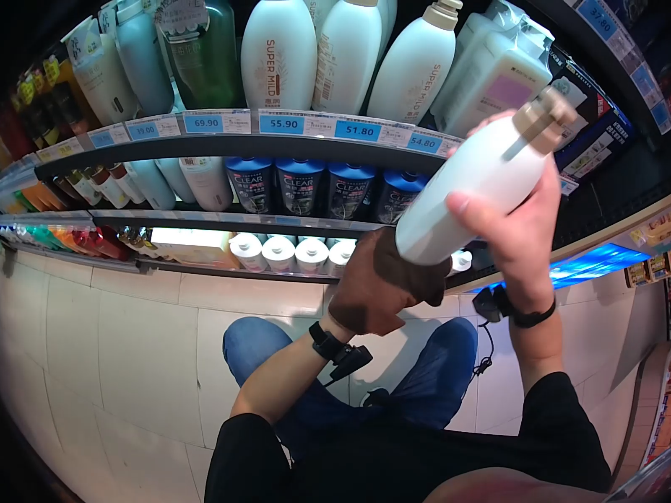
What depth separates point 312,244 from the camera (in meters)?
0.686

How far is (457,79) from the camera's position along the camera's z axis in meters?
0.261

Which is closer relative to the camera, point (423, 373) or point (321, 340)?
point (321, 340)

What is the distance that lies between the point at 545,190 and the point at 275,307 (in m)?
0.917

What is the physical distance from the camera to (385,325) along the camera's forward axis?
1.306 ft

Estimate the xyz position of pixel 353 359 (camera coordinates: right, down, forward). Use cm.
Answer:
(2.5, 16.7, 37.3)

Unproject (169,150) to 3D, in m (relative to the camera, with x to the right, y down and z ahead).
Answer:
(-0.276, -0.161, 0.334)

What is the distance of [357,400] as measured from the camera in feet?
2.805

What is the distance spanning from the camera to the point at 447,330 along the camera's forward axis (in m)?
0.687

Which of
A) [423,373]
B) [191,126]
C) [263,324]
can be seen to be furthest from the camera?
[423,373]

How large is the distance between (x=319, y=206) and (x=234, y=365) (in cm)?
36.2

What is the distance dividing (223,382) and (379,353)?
0.606m

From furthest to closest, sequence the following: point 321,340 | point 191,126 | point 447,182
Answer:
point 321,340 > point 191,126 > point 447,182

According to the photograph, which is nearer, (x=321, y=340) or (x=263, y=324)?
(x=321, y=340)

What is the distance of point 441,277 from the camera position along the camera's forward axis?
0.388 meters

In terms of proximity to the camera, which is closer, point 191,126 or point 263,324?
point 191,126

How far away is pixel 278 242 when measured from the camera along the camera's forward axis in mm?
683

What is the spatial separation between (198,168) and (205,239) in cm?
25.7

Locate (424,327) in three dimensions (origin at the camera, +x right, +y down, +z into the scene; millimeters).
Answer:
(360, 317, 982)

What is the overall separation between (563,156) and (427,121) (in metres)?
0.250

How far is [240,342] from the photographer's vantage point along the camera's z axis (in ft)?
1.346

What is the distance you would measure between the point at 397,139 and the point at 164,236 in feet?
2.082

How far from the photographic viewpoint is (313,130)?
0.293m
